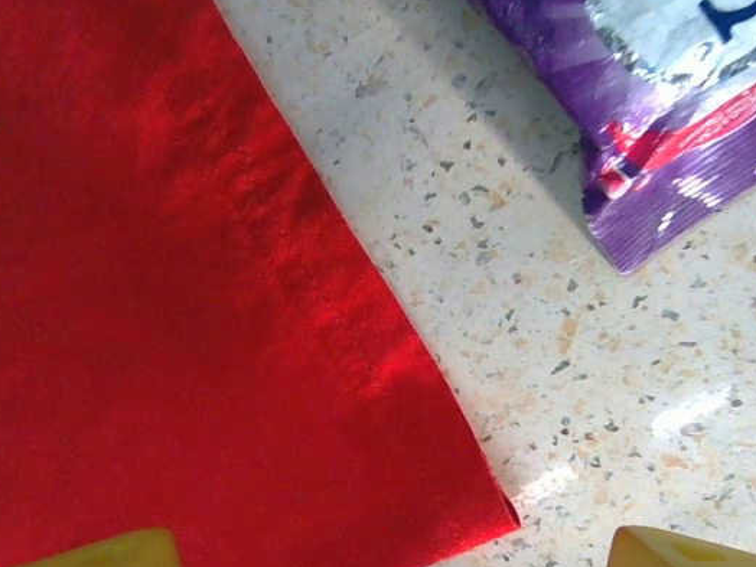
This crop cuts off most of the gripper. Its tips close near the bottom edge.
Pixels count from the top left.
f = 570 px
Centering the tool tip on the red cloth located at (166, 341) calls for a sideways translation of 57 millimetres to the left.
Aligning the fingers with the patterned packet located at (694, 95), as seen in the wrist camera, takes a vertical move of 69 millimetres up.
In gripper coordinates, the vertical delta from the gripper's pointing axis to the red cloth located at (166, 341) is 10 millimetres up.
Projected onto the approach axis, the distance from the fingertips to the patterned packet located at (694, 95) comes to 27 millimetres.
